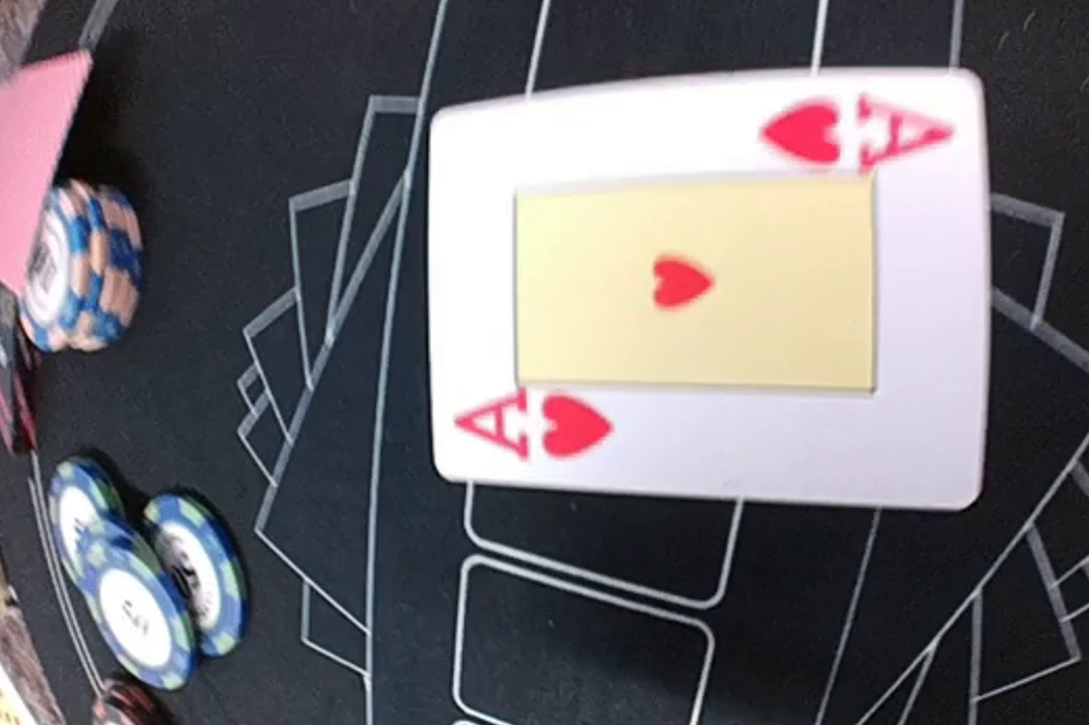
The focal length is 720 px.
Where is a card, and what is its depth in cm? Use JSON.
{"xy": [732, 408], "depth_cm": 10.4}
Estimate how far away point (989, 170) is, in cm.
8.8
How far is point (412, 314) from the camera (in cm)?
11.9
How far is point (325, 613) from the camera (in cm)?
13.5
